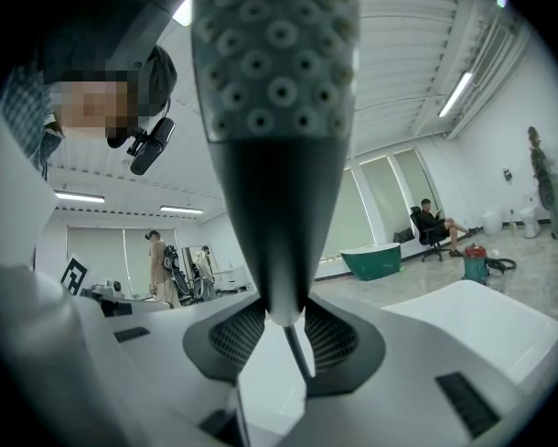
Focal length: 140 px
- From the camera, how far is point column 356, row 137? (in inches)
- 92.1 inches
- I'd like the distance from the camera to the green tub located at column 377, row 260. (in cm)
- 227.9 centimeters
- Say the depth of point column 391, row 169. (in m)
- 2.771 meters
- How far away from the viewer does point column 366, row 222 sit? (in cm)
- 310.3 centimeters
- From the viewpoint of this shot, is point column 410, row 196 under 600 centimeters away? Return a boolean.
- true
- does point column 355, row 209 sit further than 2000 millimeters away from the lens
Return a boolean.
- true
